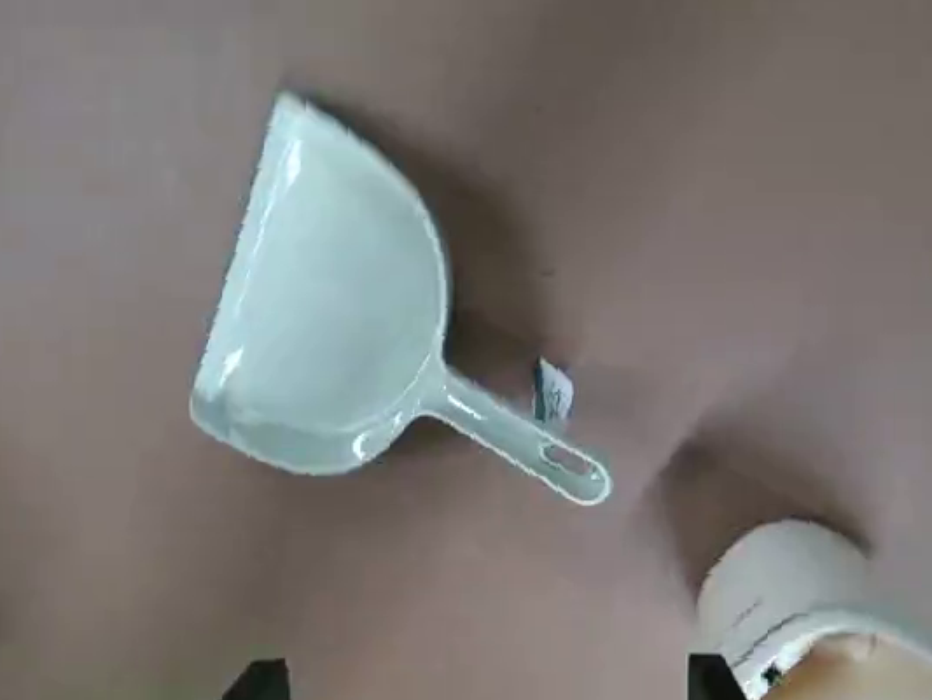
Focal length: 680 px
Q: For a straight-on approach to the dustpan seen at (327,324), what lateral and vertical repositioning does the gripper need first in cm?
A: 13.6 cm to the left; 8.6 cm up.
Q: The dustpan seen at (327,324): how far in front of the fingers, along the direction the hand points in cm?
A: 33.0 cm.
